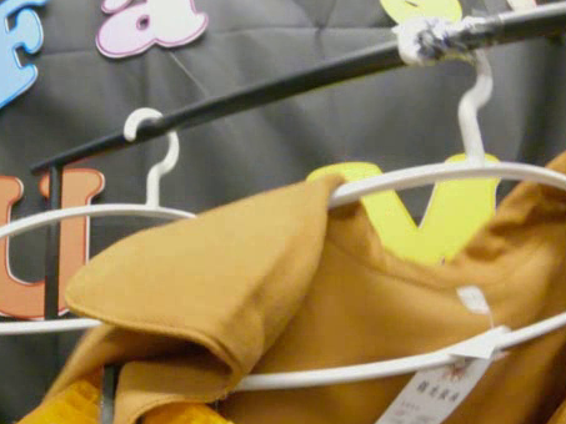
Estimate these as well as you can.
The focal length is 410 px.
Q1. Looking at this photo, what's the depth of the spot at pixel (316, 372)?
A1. The camera is 0.153 m from the spot at pixel (316, 372).

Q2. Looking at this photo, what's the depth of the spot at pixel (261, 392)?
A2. The camera is 0.153 m from the spot at pixel (261, 392).

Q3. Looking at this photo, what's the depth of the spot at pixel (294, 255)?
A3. The camera is 0.137 m from the spot at pixel (294, 255).

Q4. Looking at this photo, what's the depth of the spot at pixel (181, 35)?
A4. The camera is 0.612 m from the spot at pixel (181, 35).

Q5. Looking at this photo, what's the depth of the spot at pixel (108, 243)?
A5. The camera is 0.551 m from the spot at pixel (108, 243).

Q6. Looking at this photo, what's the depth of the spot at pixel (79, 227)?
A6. The camera is 0.536 m from the spot at pixel (79, 227).

